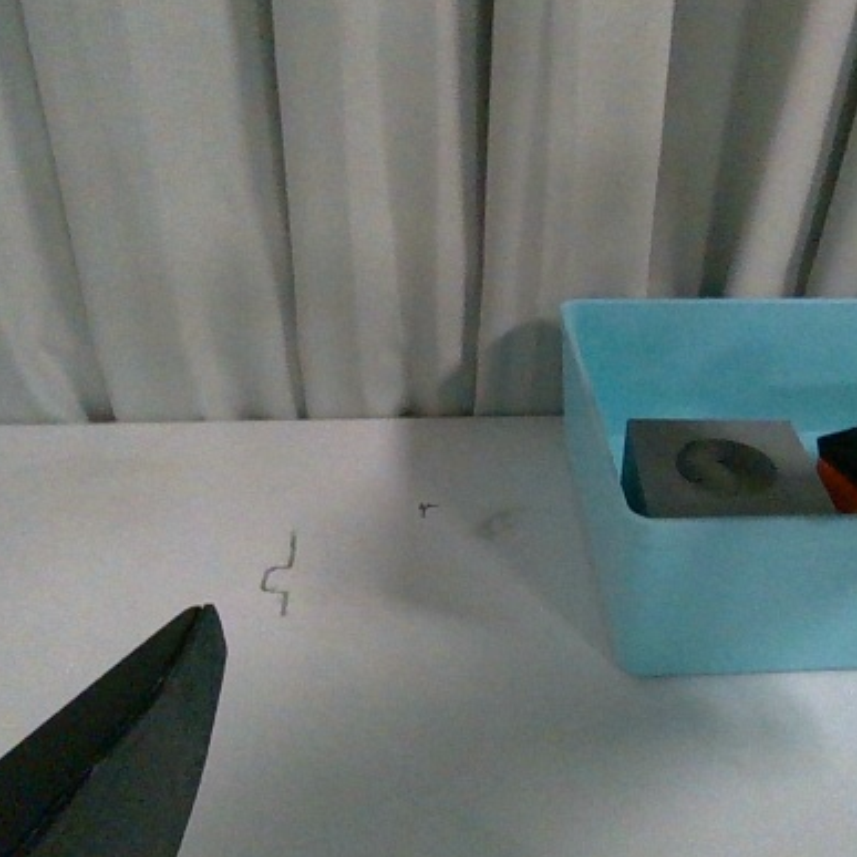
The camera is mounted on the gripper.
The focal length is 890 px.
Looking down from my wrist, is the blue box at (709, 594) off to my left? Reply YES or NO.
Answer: NO.
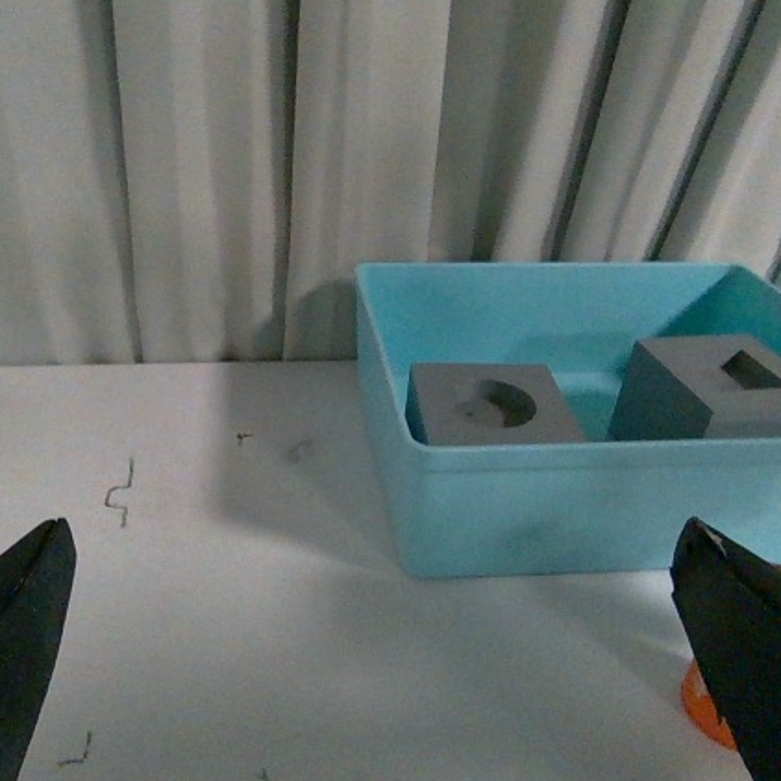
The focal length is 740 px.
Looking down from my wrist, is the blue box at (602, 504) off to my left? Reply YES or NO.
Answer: NO.
